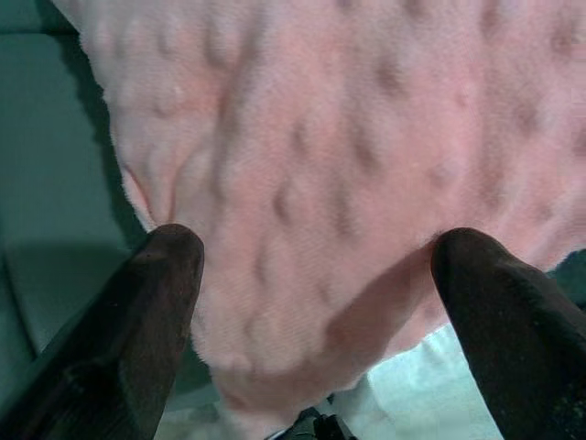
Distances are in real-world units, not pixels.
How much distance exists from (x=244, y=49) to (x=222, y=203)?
0.040 m

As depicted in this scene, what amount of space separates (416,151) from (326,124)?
0.022 m

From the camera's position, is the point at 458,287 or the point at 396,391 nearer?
the point at 458,287

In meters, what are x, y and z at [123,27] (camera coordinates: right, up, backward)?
(-0.052, 0.058, -0.109)

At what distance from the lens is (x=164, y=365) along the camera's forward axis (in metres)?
0.078

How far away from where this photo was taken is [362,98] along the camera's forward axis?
0.282ft

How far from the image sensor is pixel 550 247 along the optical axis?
0.350 ft

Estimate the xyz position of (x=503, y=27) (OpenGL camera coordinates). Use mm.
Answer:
(44, 42, -80)

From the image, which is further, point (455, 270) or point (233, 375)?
point (233, 375)

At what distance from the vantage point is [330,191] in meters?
0.094

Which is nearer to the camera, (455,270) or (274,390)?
(455,270)

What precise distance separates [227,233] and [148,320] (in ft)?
0.133

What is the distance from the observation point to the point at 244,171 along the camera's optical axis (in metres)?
0.098

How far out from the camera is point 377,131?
8.6 centimetres

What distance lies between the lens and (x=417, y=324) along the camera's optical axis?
4.48 inches

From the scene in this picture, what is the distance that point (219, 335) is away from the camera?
4.55 inches

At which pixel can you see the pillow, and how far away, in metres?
(348, 182), 0.092 metres

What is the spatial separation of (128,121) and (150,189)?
23 millimetres
